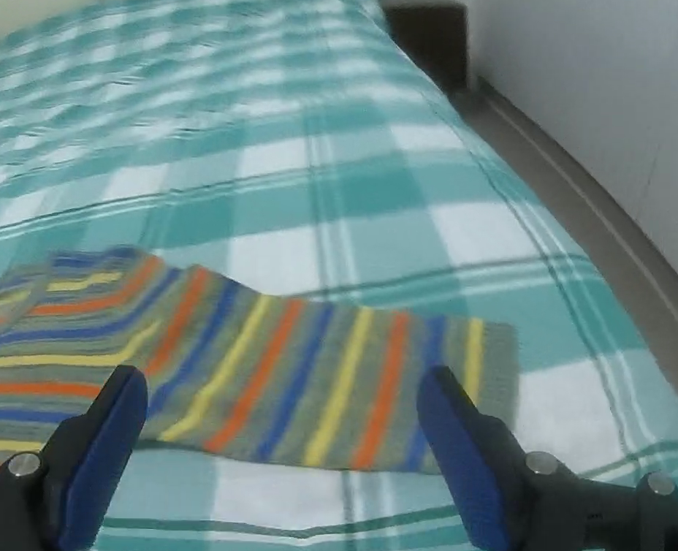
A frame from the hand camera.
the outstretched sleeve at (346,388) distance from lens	0.287 meters
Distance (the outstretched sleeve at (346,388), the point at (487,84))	1.736 meters
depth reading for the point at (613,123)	0.998 meters
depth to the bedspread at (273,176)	0.473 meters
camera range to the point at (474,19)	1.589 meters
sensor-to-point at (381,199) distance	0.418 meters
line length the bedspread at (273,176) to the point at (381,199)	0.127 meters
